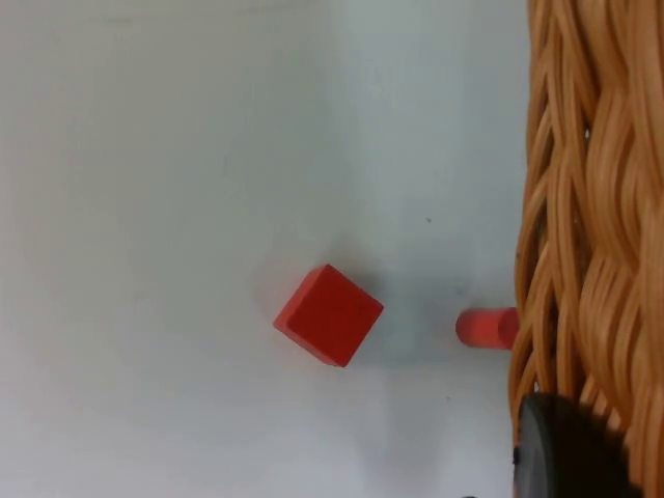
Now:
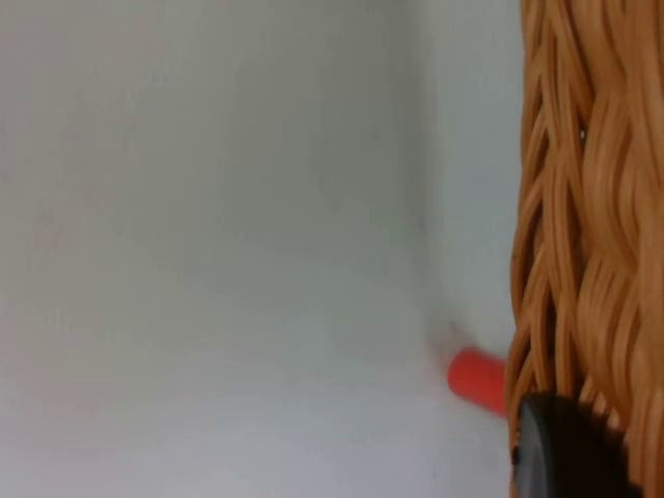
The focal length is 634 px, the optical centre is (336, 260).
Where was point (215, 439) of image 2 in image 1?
[286, 354]
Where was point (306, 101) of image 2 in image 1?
[346, 133]
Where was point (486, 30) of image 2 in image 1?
[476, 84]
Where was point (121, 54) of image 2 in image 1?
[230, 107]
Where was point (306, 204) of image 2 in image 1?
[348, 200]
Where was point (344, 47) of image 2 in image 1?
[372, 98]
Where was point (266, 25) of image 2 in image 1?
[319, 87]
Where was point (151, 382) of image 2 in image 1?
[245, 311]
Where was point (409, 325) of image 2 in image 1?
[427, 288]
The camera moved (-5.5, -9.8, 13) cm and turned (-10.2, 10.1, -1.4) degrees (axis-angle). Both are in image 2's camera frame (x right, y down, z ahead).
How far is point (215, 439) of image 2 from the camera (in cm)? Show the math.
Match in image 1: (286, 354)
Lens distortion: small
Corrected for the turn = (286, 354) rotated by (10.2, -10.1, 1.4) degrees = (171, 239)
Disparity in y = 239 - 439 = -200 px
Pixels from centre = 239 - 260 = -21 px
Depth = (focal length * move down - pixels from centre * move ahead) / disparity = (634 * (-9.8) - (-21) * 13) / (-200) = (-6213.2 - (-273)) / (-200) = -5940.2 / (-200) = 29.7 cm
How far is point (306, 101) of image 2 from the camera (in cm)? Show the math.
Match in image 1: (346, 133)
Lens distortion: small
Corrected for the turn = (346, 133) rotated by (10.2, -10.1, 1.4) degrees = (235, 6)
Disparity in y = 6 - 101 = -95 px
Pixels from centre = 6 - 260 = -254 px
Depth = (focal length * move down - pixels from centre * move ahead) / disparity = (634 * (-9.8) - (-254) * 13) / (-95) = (-6213.2 - (-3302)) / (-95) = -2911.2 / (-95) = 30.6 cm
